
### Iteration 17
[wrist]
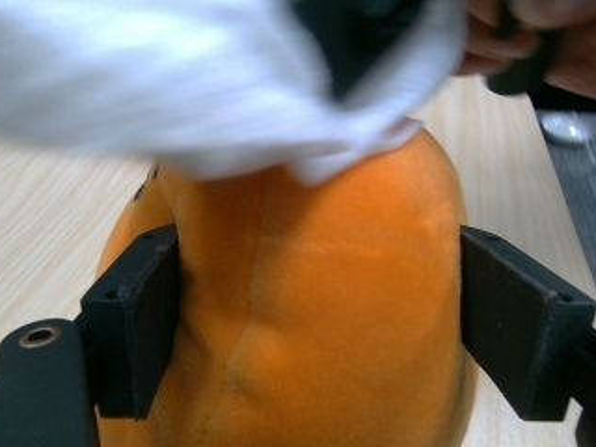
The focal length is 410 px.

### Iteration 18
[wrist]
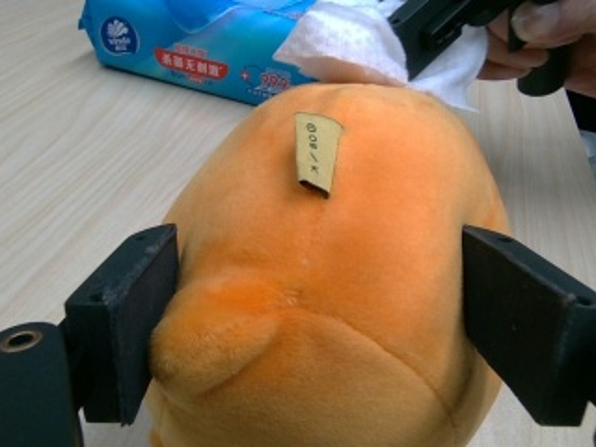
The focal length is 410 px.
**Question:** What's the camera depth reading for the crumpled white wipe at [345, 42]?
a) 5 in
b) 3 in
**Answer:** a

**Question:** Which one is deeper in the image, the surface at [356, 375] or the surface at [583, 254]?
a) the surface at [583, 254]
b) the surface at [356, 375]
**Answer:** a

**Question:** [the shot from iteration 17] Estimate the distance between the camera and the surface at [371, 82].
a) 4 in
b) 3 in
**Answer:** b

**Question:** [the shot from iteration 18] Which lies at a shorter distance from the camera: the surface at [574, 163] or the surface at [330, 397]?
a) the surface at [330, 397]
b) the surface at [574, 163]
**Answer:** a

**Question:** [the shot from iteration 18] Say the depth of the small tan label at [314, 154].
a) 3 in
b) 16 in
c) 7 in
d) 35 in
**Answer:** a

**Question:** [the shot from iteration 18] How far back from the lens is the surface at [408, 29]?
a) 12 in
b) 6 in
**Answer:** b

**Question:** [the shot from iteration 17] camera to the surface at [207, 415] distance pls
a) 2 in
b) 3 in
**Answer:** b

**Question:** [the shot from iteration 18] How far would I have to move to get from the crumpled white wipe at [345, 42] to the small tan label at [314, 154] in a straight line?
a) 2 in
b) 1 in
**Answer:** a

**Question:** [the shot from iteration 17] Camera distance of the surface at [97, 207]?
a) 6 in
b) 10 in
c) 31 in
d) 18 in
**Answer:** b

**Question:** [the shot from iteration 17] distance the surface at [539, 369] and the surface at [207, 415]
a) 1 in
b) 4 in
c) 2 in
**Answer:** c

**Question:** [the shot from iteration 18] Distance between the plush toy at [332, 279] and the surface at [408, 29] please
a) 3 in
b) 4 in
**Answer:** b

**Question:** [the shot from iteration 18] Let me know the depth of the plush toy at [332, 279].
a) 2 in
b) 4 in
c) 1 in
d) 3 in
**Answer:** d

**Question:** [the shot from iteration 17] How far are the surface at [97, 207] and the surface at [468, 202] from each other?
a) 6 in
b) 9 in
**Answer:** b

